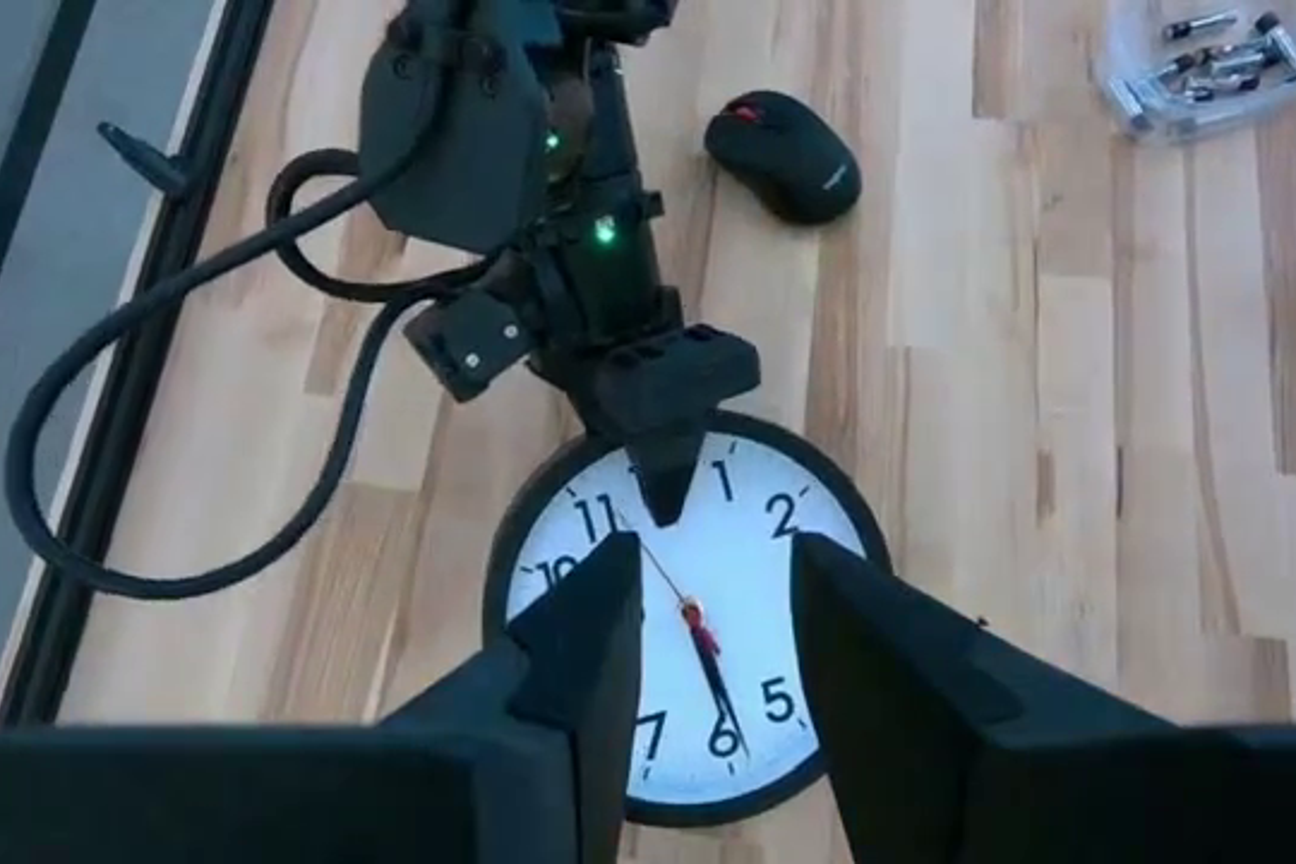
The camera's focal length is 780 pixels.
### What length does the black computer mouse at (771,142) have? Reply in plain English.
Around 10 cm long.

### Ignore everything else; how wide is the black computer mouse at (771,142)? Reply in plain English.
Roughly 6 cm.

### Estimate the distance between the camera and the black computer mouse at (771,142). Reply in plain English.
It's 48 cm away.

